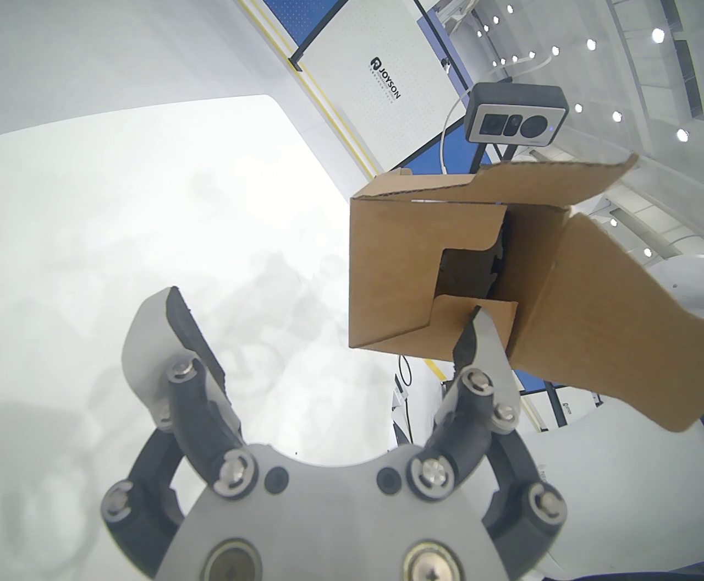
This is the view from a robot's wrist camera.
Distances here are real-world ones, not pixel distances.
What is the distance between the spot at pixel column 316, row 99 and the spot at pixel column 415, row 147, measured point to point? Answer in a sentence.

The vector from the spot at pixel column 316, row 99 to the spot at pixel column 415, row 147 has a length of 42.6in.

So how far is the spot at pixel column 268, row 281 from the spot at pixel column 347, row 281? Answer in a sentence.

The 3D distance between the spot at pixel column 268, row 281 and the spot at pixel column 347, row 281 comes to 8.3in.

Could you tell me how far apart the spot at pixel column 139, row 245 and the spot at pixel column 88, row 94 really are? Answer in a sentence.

A string stretched from the spot at pixel column 139, row 245 to the spot at pixel column 88, row 94 would measure 45.6in.

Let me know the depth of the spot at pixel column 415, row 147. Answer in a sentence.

The distance from the camera to the spot at pixel column 415, row 147 is 103.0in.

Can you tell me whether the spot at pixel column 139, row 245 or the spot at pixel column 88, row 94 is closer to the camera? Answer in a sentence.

Of the spot at pixel column 139, row 245 and the spot at pixel column 88, row 94, the camera is closer to the spot at pixel column 139, row 245.

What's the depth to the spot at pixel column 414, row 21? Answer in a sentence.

The camera sees the spot at pixel column 414, row 21 at a depth of 79.9in.

